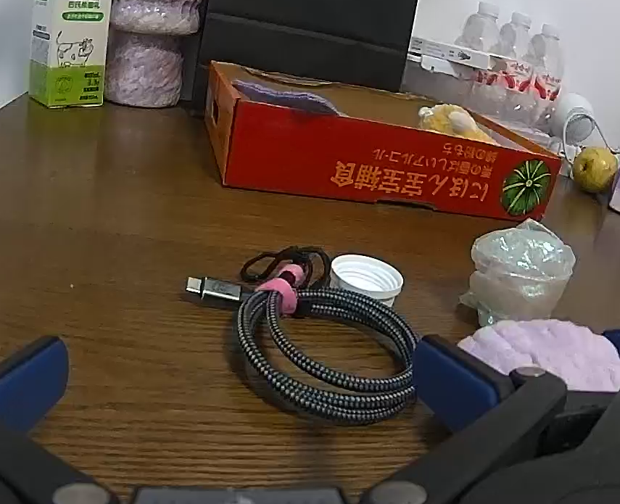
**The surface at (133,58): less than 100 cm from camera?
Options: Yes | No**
Yes

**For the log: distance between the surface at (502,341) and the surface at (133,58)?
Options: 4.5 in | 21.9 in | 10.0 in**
21.9 in

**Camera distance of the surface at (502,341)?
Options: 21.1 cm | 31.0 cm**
21.1 cm

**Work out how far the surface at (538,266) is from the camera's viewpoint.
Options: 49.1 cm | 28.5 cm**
28.5 cm

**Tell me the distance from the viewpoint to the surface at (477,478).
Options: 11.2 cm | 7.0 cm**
7.0 cm

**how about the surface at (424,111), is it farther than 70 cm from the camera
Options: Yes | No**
No

